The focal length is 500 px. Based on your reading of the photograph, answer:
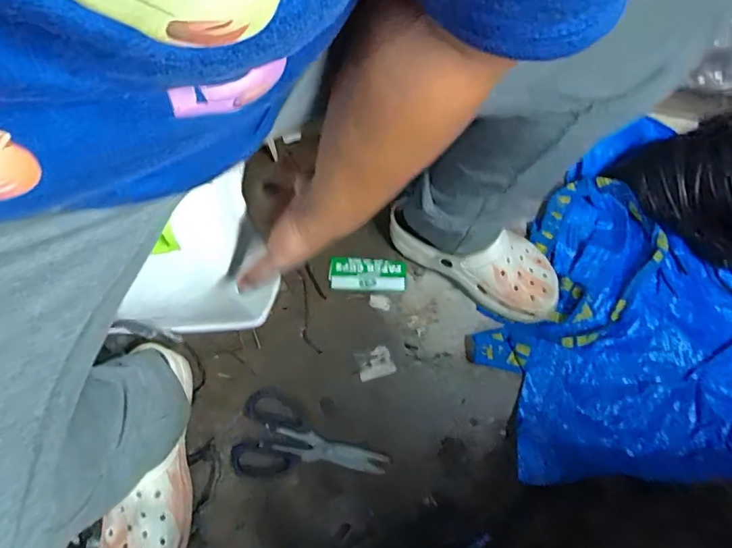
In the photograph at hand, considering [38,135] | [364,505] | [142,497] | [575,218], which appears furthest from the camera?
[575,218]

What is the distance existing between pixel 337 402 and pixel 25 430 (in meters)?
0.399

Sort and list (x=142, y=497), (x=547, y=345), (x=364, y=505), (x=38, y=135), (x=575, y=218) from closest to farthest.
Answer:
(x=38, y=135) → (x=142, y=497) → (x=364, y=505) → (x=547, y=345) → (x=575, y=218)

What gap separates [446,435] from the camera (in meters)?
0.607

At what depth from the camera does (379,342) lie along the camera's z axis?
639mm

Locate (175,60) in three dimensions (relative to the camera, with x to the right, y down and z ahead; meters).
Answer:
(-0.052, -0.058, 0.135)

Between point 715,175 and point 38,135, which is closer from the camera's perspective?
point 38,135

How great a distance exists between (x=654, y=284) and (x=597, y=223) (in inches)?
4.39

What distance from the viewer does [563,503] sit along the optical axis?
1.820ft

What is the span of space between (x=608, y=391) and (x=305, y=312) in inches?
15.69

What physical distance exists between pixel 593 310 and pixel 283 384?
41.1 cm

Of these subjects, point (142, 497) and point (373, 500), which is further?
point (373, 500)

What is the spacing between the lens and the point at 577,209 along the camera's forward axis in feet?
2.346

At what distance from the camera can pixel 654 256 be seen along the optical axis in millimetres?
648

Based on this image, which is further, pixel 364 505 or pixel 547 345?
pixel 547 345

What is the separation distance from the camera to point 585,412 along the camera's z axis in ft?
2.024

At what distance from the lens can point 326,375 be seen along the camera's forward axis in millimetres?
623

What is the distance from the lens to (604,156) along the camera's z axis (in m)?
0.729

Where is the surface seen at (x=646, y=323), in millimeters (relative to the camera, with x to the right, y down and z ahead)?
(365, 64, 644)

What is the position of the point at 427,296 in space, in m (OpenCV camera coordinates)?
(0.082, 0.030, 0.668)

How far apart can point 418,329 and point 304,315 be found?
15.0 cm

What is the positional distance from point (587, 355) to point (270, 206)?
1.438 feet

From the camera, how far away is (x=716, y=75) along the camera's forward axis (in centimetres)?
42.8
